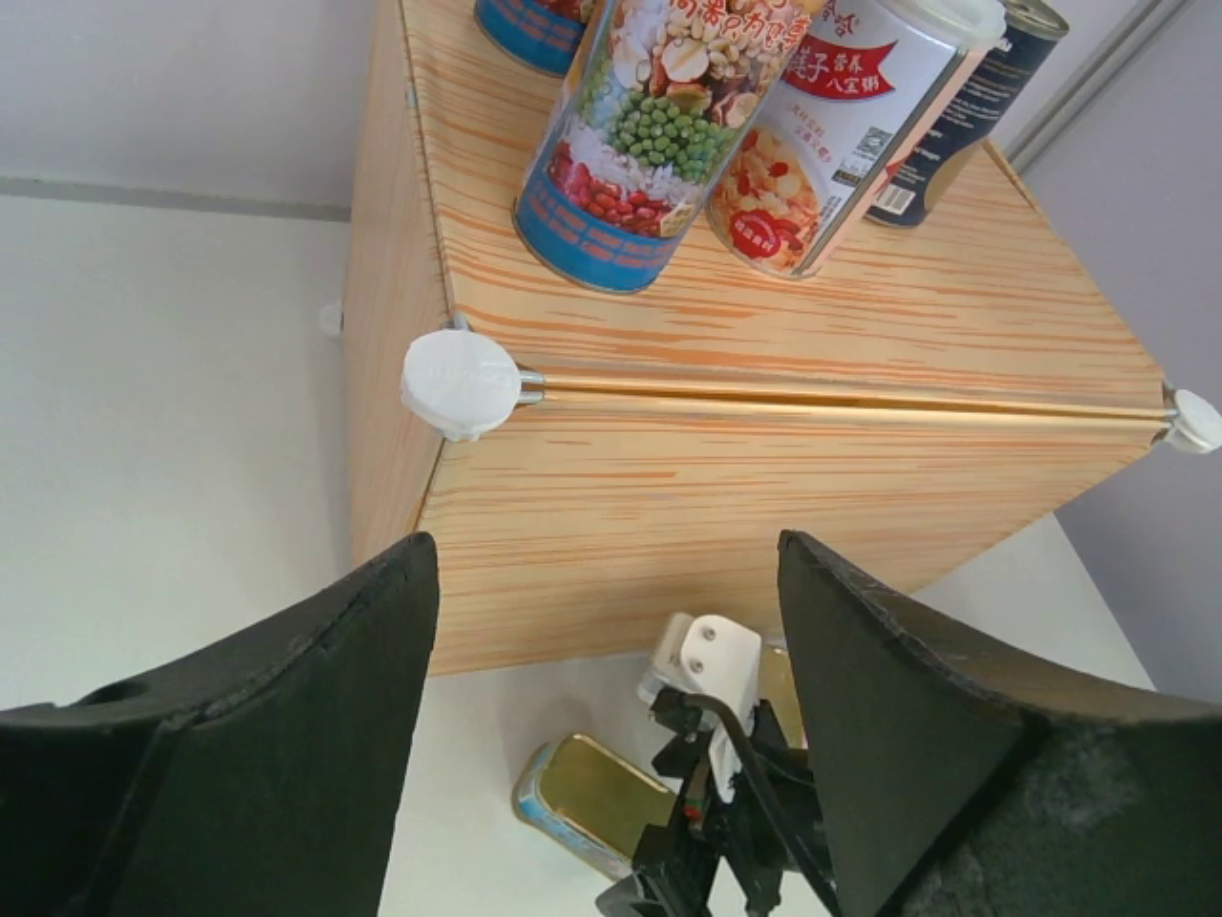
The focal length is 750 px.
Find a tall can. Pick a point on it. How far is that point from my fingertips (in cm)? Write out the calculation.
Where the fingertips would meet: at (605, 552), depth ≈ 14.9 cm
Tall can: at (669, 81), depth ≈ 21.9 cm
Forward = object depth - fingertip depth = 21.9 - 14.9 = 7.0 cm
Right of the fingertips ≈ 1.8 cm
Down from the fingertips ≈ -13.1 cm
Distance = √(forward² + right² + down²) = √(7.0² + 1.8² + (-13.1)²) = 15.0 cm
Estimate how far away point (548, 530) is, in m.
0.330
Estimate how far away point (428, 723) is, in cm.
47.8
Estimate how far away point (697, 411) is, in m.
0.269
